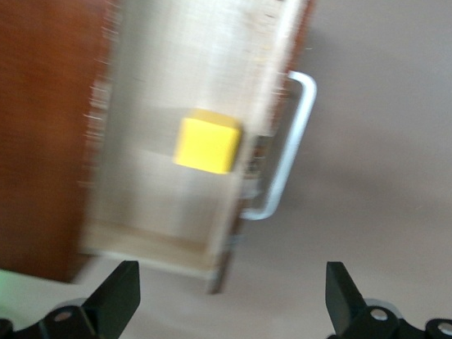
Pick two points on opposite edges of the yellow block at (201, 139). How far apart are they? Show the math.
Physical size ≈ 5.6 cm
Edge pixels: (179, 134), (236, 148)
Size in pixels = √((236 - 179)² + (148 - 134)²) = 59 px
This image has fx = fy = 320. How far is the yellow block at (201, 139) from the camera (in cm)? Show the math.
Distance from the camera = focal length × physical size / size in pixels = 320 × 5.6 / 59 = 30.4 cm
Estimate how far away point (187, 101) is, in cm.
34.1
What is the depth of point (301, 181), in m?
0.499
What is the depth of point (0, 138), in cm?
26.4
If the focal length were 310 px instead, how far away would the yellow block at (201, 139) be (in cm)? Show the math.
Distance from the camera = focal length × physical size / size in pixels = 310 × 5.6 / 59 = 29.4 cm
